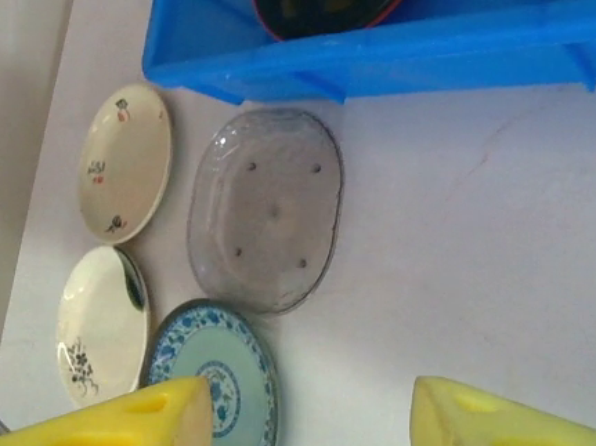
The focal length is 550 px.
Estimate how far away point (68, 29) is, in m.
0.66
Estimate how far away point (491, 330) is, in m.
0.28
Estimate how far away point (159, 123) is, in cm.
50.1
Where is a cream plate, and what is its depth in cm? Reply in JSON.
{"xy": [127, 151], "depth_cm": 52.7}
